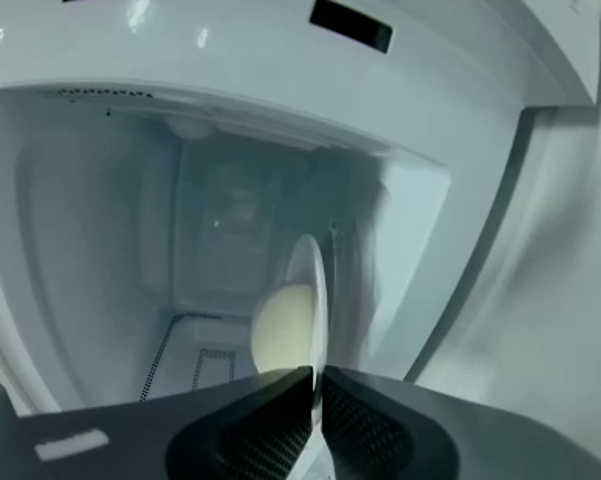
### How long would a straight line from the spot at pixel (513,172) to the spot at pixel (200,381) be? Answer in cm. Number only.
37.8

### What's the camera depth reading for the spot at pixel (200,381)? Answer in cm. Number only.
27.3

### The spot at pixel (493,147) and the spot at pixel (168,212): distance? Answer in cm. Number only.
36.3

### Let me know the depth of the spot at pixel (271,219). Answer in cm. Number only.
35.5

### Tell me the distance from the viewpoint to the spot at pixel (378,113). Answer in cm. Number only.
6.9

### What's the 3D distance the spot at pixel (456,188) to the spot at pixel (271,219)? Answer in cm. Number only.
29.6

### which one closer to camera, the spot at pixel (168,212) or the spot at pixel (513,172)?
spot at pixel (513,172)

